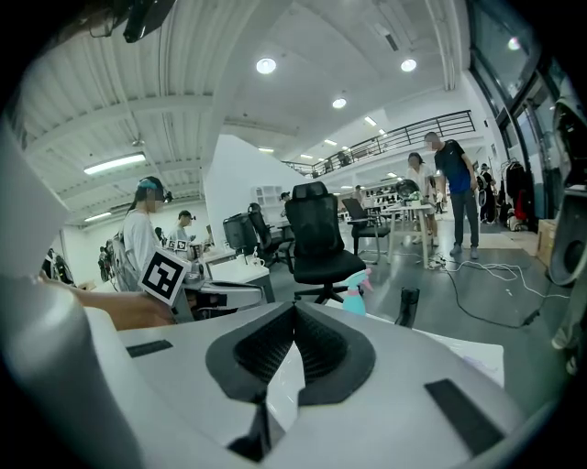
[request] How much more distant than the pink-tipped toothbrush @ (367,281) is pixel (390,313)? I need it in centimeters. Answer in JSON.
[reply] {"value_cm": 53.2}
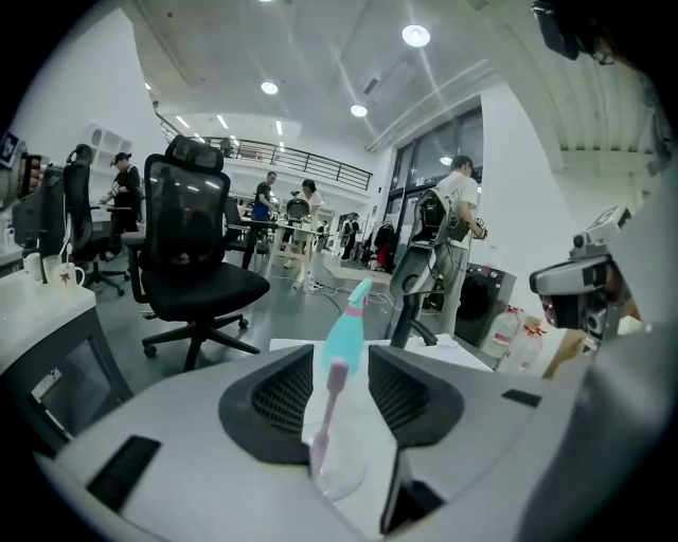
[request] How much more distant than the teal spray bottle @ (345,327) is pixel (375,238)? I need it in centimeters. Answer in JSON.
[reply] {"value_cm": 429.3}
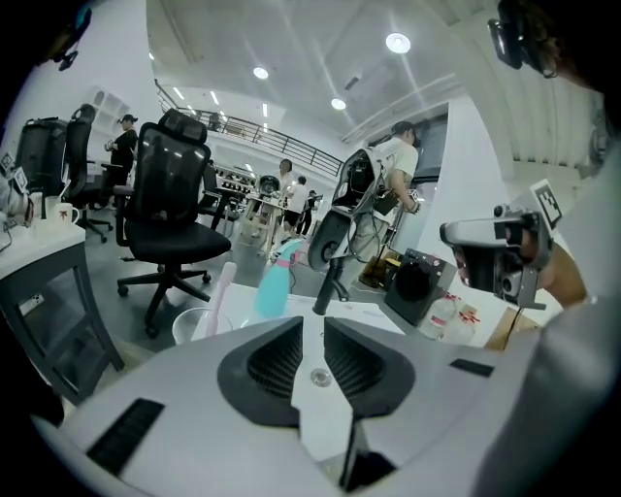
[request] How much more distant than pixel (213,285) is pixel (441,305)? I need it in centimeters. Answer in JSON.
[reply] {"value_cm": 22.5}
